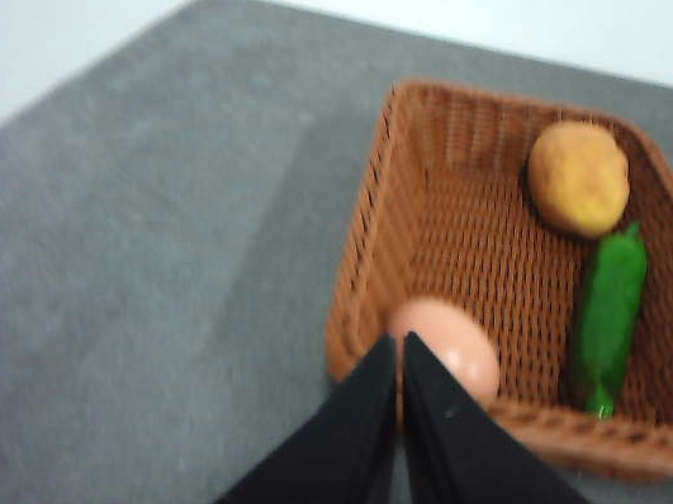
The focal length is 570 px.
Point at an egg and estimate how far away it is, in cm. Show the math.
Pixel: (445, 326)
Edge pixels: (395, 311), (498, 372)
Apparent size = √((498 − 395)² + (372 − 311)²) = 120 px
Real size ≈ 5.2 cm
Distance = focal length × real size / apparent size = 570 × 5.2 / 120 = 24.7 cm
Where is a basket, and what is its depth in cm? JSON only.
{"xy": [445, 224], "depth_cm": 38.1}
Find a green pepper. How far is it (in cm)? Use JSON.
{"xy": [616, 267], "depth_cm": 32.2}
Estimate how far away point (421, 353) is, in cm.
11.0
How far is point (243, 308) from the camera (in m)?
0.302
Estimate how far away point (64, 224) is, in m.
0.329
